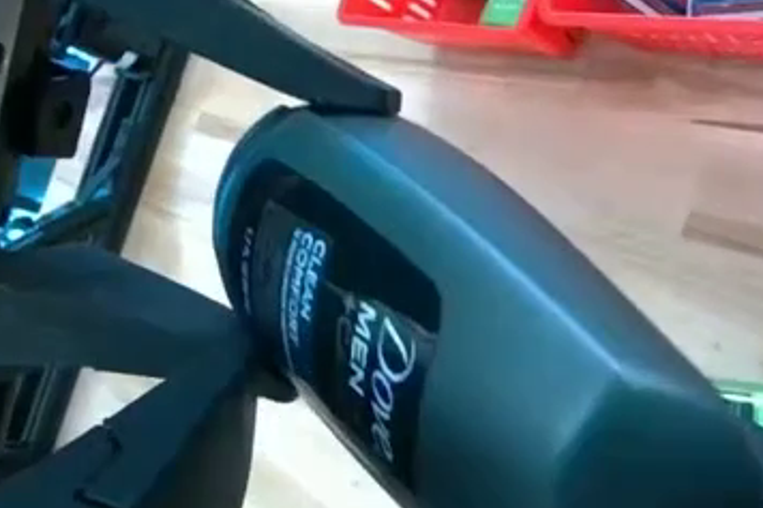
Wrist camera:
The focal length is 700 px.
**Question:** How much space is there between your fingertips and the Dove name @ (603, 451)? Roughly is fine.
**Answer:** 5 centimeters

